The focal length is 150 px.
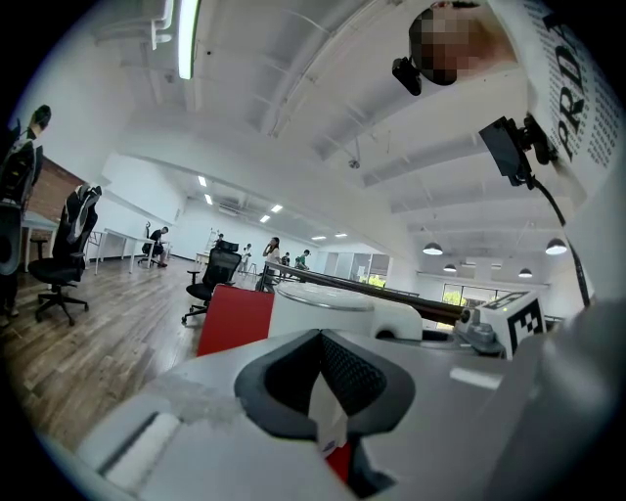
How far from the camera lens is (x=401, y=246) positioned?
4.54 m

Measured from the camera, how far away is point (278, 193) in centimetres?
247.3

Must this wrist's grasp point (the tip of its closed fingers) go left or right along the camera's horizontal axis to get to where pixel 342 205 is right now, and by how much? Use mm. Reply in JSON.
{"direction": "right", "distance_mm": 641}

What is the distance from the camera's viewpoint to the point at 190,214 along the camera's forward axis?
422.6 centimetres

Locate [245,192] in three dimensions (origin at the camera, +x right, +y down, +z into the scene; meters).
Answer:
(-1.182, -1.081, 2.307)

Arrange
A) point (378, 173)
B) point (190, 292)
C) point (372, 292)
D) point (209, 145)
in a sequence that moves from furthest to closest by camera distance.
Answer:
point (378, 173)
point (209, 145)
point (190, 292)
point (372, 292)

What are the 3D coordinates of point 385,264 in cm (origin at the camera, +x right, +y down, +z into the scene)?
(247.5, 34.4, 483.8)

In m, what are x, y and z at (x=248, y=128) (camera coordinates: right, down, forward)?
(-1.176, -2.267, 2.045)

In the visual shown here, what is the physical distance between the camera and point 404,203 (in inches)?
147.18

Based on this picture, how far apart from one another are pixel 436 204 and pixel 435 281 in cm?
322.7

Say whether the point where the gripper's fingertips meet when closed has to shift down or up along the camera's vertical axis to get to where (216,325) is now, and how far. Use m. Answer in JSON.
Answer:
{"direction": "down", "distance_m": 0.200}

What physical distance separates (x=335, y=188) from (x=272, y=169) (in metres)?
1.43

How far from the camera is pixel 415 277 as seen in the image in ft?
16.78

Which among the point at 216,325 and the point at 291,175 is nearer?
the point at 216,325

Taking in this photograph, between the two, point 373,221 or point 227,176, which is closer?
point 227,176

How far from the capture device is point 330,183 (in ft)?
10.01

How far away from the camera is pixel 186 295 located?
219.1 centimetres

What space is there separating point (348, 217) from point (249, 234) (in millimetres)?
3746

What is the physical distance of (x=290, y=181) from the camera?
2.58 metres

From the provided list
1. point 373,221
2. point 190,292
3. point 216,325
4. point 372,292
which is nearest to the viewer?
point 216,325

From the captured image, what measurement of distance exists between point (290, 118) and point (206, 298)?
281.5 cm

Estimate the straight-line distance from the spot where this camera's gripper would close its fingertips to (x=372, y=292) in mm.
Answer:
652

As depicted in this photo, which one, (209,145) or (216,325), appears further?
(209,145)

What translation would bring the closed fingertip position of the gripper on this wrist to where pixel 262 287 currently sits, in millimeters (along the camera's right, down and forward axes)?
(-864, 482, 2226)

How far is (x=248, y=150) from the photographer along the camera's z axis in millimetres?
2121

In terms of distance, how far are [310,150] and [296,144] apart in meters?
0.31

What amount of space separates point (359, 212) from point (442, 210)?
2454 millimetres
